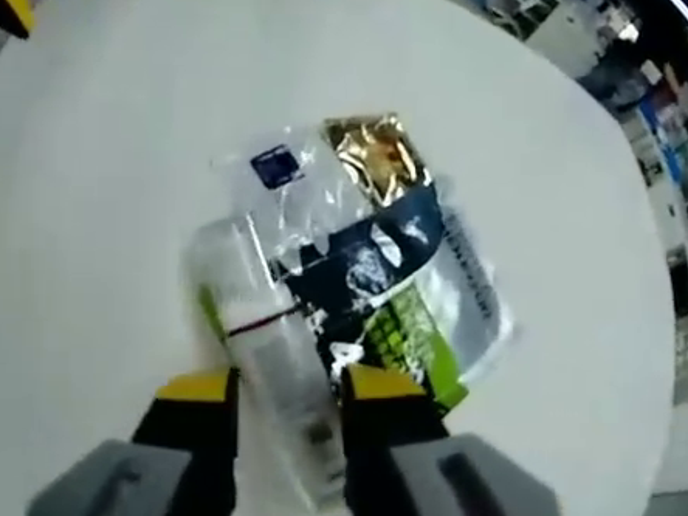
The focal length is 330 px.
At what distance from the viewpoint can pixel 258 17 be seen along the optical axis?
0.621 feet

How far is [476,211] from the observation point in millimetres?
208

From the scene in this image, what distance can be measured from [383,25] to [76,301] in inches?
12.39

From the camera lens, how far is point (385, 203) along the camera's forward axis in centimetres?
17.5

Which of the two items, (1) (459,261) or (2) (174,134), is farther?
(1) (459,261)

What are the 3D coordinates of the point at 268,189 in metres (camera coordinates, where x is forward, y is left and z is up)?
(0.152, 0.036, 0.033)

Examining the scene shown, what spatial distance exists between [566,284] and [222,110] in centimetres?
29.5

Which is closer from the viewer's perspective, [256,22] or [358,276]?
[358,276]

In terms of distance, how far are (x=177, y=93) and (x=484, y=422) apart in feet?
0.868

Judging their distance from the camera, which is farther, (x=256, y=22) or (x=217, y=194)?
(x=256, y=22)

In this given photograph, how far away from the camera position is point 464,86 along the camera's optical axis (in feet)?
0.843

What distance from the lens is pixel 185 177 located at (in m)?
0.139

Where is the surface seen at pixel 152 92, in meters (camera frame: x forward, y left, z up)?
(0.142, 0.106, 0.093)

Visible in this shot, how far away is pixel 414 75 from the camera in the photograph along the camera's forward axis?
0.231 metres

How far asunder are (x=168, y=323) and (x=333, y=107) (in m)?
0.154

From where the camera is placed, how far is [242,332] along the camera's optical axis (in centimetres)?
10.4

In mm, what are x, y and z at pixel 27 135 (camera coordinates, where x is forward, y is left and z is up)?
(104, 172, 63)

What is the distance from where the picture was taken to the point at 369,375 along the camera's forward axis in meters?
0.105

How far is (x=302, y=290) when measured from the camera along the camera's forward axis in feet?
0.473

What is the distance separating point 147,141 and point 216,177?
0.043 m

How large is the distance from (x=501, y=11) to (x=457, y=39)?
302.7 centimetres
